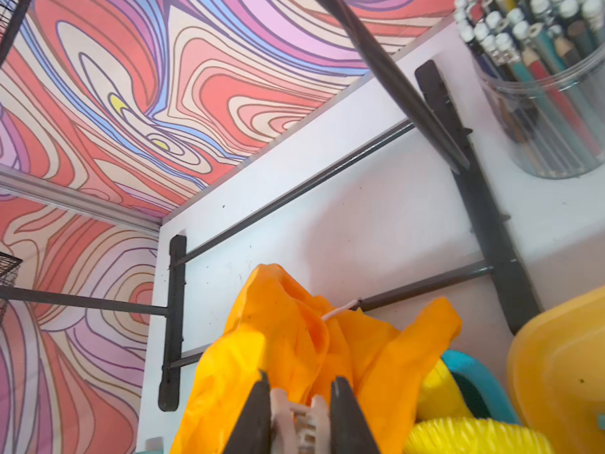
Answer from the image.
Question: dist the orange shorts @ (282, 334) to the beige clothespin @ (299, 424)?
Answer: approximately 4.8 in

Question: What depth would a depth sensor at the camera report for the beige clothespin @ (299, 424)?
Answer: approximately 3.2 in

Question: Estimate how far from the lens the pencil cup @ (560, 71) is.
Answer: approximately 7.5 in

Question: Find the depth of the orange shorts @ (282, 334).
Answer: approximately 7.9 in

Question: Any idea how far the pencil cup @ (560, 71) is from the spot at pixel (563, 152)?
Answer: approximately 4.0 in

Question: How far is the spot at pixel (18, 298) from me, looking through this camera?
Answer: approximately 18.8 in

Question: Has the spot at pixel (504, 13) got more than 3.9 in of space between it and the camera? Write 1 for yes and 0 for no.
Answer: 1

Question: Estimate the real-world distance between the spot at pixel (540, 421) and the spot at pixel (201, 141).
Answer: approximately 24.3 in

